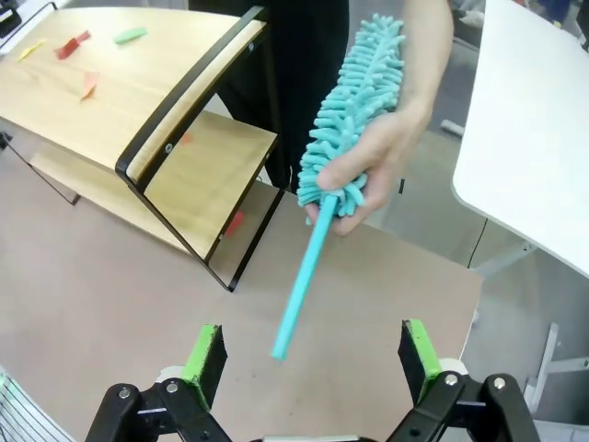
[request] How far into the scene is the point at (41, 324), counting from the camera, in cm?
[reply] 49.6 cm
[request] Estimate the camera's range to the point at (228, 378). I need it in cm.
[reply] 47.0 cm
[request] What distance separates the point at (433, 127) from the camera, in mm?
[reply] 1745 mm
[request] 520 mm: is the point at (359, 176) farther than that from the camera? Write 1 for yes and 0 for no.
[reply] 0
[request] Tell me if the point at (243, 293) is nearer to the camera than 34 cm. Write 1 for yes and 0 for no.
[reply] 0
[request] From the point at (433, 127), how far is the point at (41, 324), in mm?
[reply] 1961 mm
